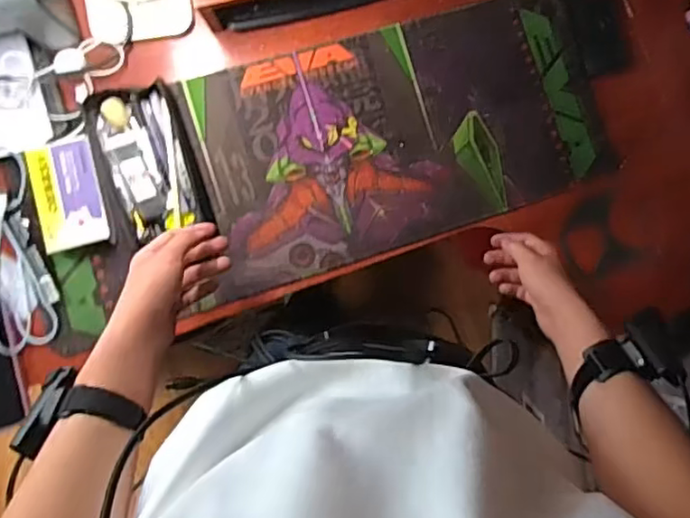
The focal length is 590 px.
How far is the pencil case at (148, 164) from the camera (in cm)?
74.6
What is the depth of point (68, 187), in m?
0.717
